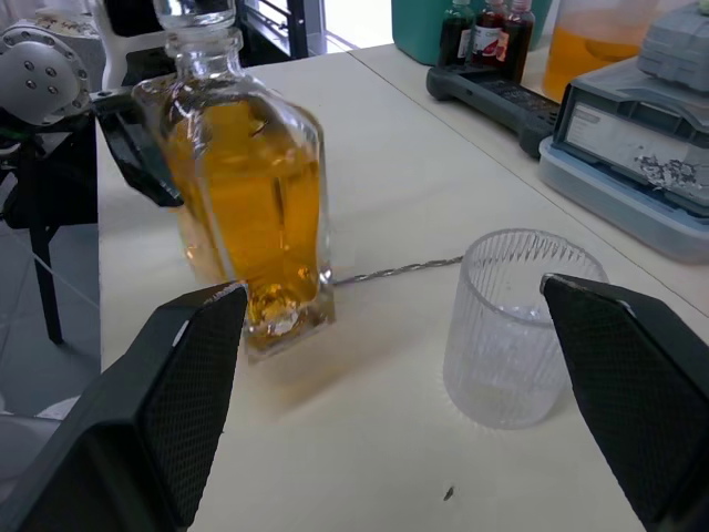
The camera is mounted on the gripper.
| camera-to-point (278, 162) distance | 17 centimeters |
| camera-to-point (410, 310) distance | 31 centimeters |
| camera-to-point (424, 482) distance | 23 centimeters |
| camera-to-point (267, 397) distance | 26 centimeters |
